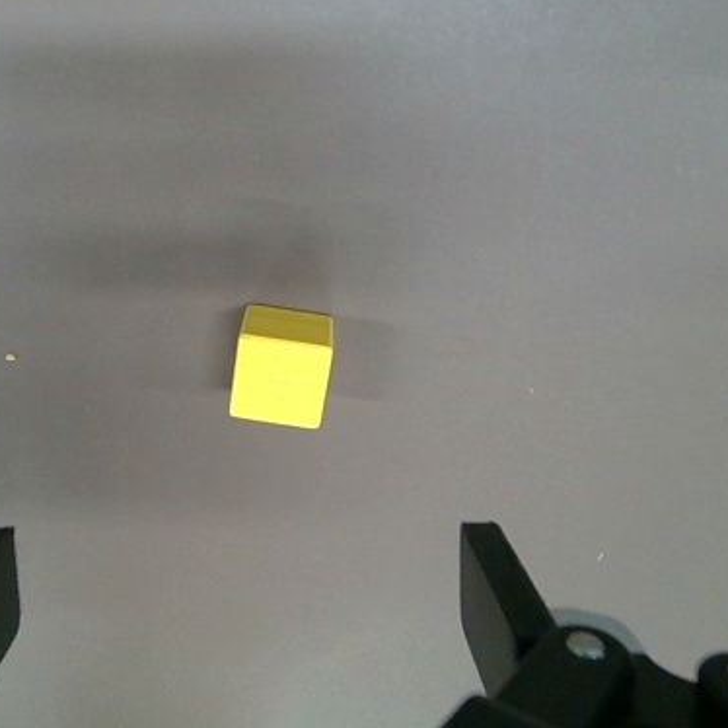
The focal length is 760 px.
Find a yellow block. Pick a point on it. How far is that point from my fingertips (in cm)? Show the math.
Where the fingertips would meet: at (239, 538), depth ~ 16.4 cm
Yellow block: at (281, 368), depth ~ 39.8 cm
Forward = object depth - fingertip depth = 39.8 - 16.4 = 23.4 cm
Right of the fingertips ~ 0.7 cm
Down from the fingertips ~ -0.4 cm
Total distance = sqrt(forward**2 + right**2 + down**2) = sqrt(23.4**2 + 0.7**2 + (-0.4)**2) = 23.4 cm
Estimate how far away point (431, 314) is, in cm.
43.7
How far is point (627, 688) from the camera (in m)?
0.097
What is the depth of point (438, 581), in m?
0.495
